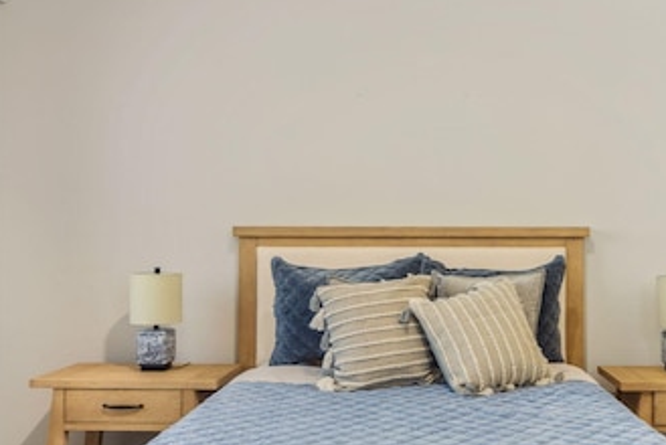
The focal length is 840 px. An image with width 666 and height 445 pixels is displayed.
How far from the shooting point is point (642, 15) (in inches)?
152

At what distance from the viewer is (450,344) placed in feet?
9.79

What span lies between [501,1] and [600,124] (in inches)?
29.1

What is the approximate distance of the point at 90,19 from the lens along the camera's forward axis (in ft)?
13.4

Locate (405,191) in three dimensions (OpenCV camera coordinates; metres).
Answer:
(0.34, -0.15, 3.92)

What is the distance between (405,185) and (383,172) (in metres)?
0.12

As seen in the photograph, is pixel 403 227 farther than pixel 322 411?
Yes

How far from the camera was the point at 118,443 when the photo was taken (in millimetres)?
3972

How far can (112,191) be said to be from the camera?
4033 mm

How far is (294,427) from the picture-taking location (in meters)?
2.46

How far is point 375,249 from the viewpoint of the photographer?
384 cm

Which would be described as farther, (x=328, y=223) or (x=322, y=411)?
(x=328, y=223)

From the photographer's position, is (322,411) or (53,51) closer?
(322,411)

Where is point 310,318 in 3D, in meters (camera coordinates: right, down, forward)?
(-0.09, 0.40, 3.50)

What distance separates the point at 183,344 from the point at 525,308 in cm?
162

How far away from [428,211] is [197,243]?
1083mm

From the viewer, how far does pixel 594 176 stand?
3850mm

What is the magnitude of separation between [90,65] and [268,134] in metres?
0.90

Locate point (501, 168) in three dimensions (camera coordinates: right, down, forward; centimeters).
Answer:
(78, -25, 389)

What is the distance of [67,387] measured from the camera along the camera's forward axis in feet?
11.4

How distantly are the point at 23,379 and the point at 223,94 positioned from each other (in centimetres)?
162
